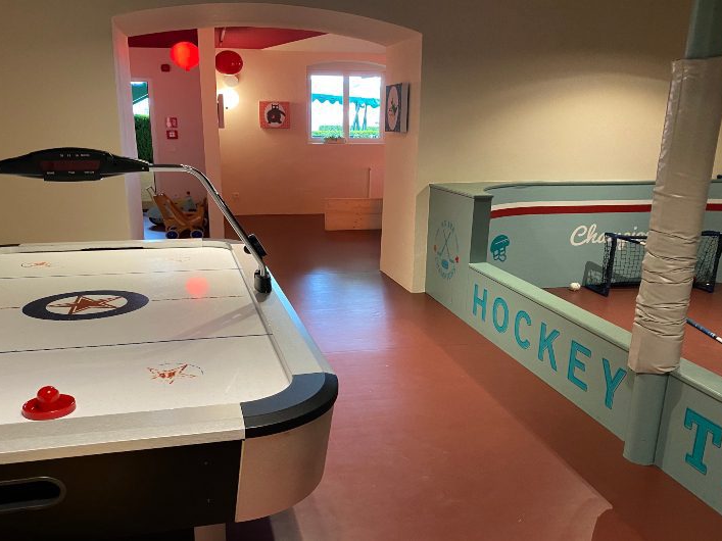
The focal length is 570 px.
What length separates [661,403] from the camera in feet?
8.32

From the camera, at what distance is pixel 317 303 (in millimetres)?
4886

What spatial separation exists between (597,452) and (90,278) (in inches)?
96.3

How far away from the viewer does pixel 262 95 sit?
30.6ft

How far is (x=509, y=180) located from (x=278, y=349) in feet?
13.4

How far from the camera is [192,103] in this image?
9.72 meters

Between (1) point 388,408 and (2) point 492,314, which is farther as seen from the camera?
(2) point 492,314

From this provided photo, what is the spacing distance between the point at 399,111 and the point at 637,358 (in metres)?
3.38

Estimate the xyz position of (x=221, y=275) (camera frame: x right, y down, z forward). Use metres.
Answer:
(-0.64, 0.02, 2.60)

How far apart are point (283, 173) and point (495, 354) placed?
6551mm

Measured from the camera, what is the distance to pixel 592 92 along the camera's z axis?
5.28m

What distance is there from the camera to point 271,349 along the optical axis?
5.70 feet

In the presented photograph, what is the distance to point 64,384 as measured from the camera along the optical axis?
4.76 ft

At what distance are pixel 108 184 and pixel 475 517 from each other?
3.55 meters

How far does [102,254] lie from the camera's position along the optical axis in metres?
2.93

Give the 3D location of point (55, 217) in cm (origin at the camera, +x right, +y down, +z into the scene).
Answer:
(-231, -40, 428)

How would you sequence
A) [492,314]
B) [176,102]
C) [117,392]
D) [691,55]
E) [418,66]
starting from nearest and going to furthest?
[117,392]
[691,55]
[492,314]
[418,66]
[176,102]

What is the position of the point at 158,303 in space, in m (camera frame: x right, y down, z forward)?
(-0.76, 0.12, 2.14)

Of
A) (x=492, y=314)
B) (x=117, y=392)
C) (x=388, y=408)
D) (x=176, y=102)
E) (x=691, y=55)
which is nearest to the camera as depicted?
(x=117, y=392)

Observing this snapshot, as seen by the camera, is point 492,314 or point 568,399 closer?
point 568,399

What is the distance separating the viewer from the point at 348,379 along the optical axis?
11.3ft

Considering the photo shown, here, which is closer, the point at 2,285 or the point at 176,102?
the point at 2,285

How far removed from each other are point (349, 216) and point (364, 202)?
12.0 inches
